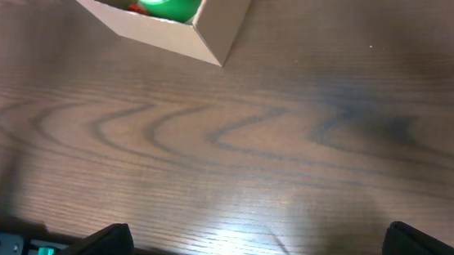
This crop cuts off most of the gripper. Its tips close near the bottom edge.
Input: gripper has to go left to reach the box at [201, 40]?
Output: Yes.
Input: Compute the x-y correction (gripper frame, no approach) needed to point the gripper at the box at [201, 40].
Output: 66 mm to the left, 55 mm up.
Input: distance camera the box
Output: 310 mm.
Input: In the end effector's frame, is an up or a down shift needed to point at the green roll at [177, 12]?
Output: Up.
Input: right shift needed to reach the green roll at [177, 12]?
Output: No.
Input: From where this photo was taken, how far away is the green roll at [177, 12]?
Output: 369 mm.
